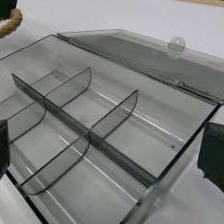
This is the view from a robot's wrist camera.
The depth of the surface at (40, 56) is 8.7 in.
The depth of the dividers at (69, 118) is 6.6 in.
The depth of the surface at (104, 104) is 8.0 in.
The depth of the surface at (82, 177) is 5.9 in.
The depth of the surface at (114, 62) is 7.1 in.
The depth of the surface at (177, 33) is 12.2 in.
